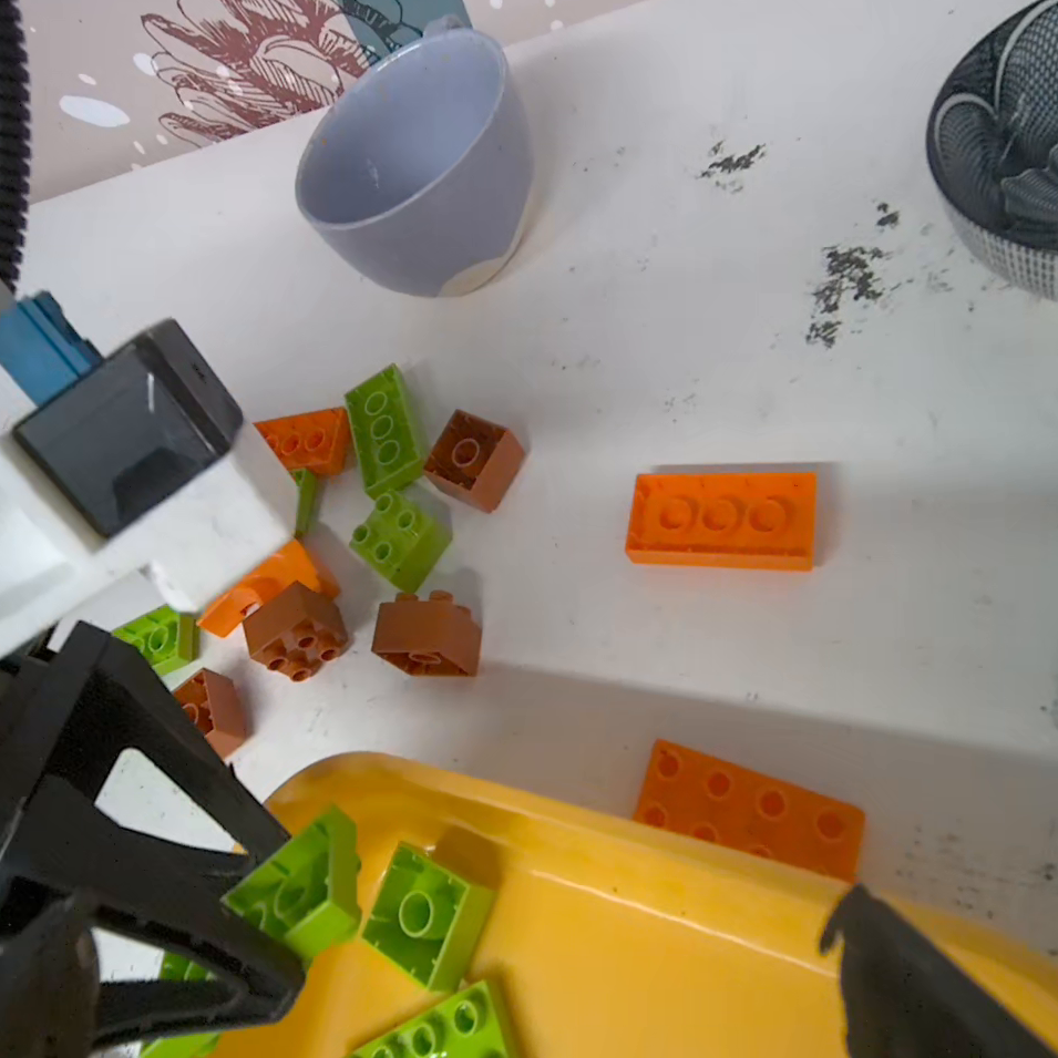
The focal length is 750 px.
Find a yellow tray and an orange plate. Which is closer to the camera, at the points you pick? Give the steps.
Yellow tray: at (654, 962), depth ≈ 22.6 cm
Orange plate: at (698, 519), depth ≈ 27.1 cm
Compare the depths: 22.6 < 27.1
Answer: yellow tray
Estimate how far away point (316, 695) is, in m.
0.333
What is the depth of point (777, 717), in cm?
24.4
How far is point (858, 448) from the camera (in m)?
0.269
